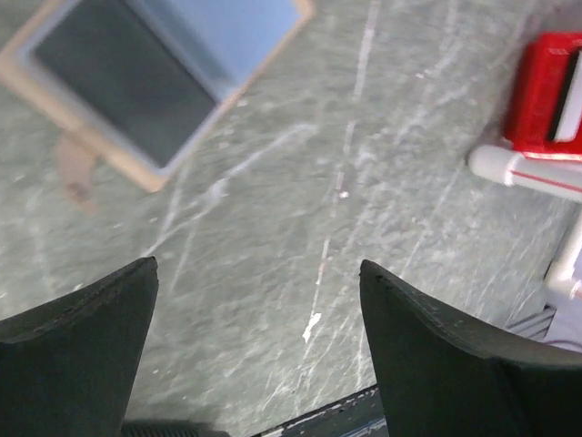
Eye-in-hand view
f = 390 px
Prompt: which of the spot at (504,66) and the spot at (200,398) does the camera see from farther away
Reply in plain English.
Response: The spot at (504,66) is farther.

Prompt: which of the spot at (235,51) and the spot at (500,75) does the camera see from farther away
Reply in plain English.
Response: The spot at (500,75) is farther.

Prompt: which of the spot at (213,347) and the spot at (456,114) does the camera see from farther away
Reply in plain English.
Response: The spot at (456,114) is farther.

Prompt: Estimate depth: the spot at (153,92). Measure in centimeters. Roughly is fine. Reply in plain English.
Response: Maybe 21 centimeters.

Prompt: Calculate the distance from the spot at (235,51) to the spot at (213,347). Measure in centimeters. Roughly is fine. Reply in plain English.
Response: approx 23 centimeters

Prompt: Give the 3D distance separating the spot at (153,92) and the spot at (456,114). Measure in centimeters. Roughly is fine. Reply in plain English.
Response: The distance is about 30 centimeters.

